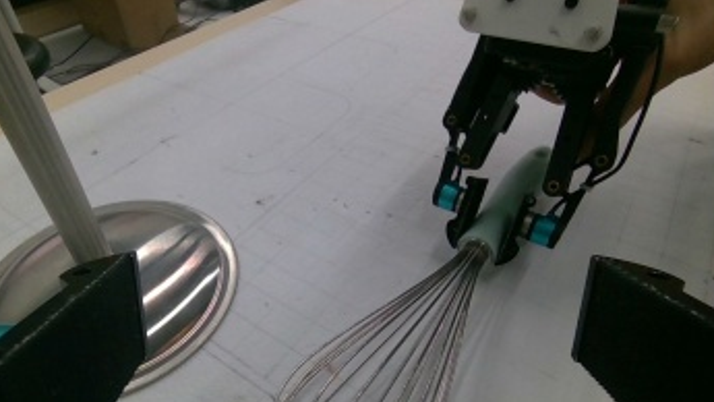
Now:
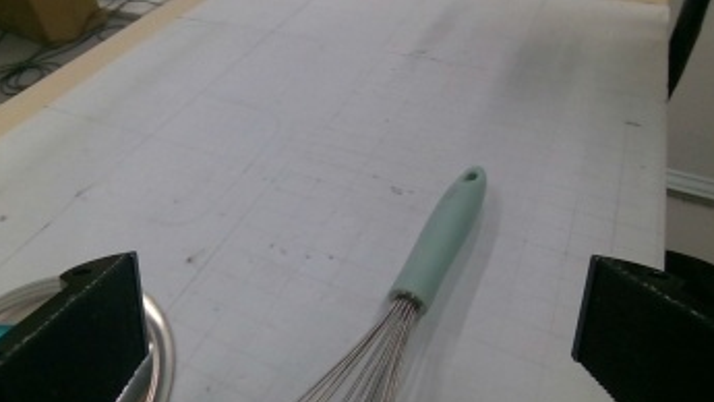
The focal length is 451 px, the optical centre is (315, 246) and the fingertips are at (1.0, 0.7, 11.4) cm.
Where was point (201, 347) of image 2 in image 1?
[263, 270]
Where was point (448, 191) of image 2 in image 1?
[516, 164]
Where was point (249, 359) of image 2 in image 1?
[306, 285]
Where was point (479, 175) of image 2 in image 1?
[545, 154]
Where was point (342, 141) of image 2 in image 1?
[408, 125]
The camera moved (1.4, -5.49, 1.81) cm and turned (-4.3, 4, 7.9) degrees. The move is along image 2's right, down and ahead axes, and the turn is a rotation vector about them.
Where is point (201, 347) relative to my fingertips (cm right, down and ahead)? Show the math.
Match in image 1: (263, 270)
Lens distortion: small
Without the rotation = (263, 270) rotated by (4.3, -4, -7.9) degrees = (232, 245)
Shift in y = 245 - 347 = -102 px
Pixels from centre = 245 - 246 = -1 px
Depth = (focal length * move down - pixels from centre * move ahead) / shift = (451 * (-5.49) - (-1) * 1.81) / (-102) = (-2475.99 - (-1.81)) / (-102) = -2474.18 / (-102) = 24.3 cm
Right of the camera = (x - centre x) * depth / focal length = (201 - 315) * 24.3 / 451 = -6.1 cm
Down from the camera = (y - centre y) * depth / focal length = (347 - 246) * 24.3 / 451 = 5.4 cm
Offset = (right, down, depth) - fingertips = (-6.1, 5.4, 24.3) - (1.0, 0.7, 11.4) = (-7.1, 4.7, 12.9) cm
Between the fingers? no
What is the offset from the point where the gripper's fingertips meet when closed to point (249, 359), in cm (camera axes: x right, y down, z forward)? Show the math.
Match in image 1: (306, 285)
Lens distortion: small
Without the rotation = (306, 285) rotated by (4.3, -4, -7.9) degrees = (278, 254)
Shift in y = 254 - 359 = -105 px
Pixels from centre = 254 - 246 = 8 px
Depth = (focal length * move down - pixels from centre * move ahead) / shift = (451 * (-5.49) - 8 * 1.81) / (-105) = (-2475.99 - 14.48) / (-105) = -2490.47 / (-105) = 23.7 cm
Right of the camera = (x - centre x) * depth / focal length = (249 - 315) * 23.7 / 451 = -3.5 cm
Down from the camera = (y - centre y) * depth / focal length = (359 - 246) * 23.7 / 451 = 5.9 cm
Offset = (right, down, depth) - fingertips = (-3.5, 5.9, 23.7) - (1.0, 0.7, 11.4) = (-4.5, 5.2, 12.3) cm
Between the fingers? no
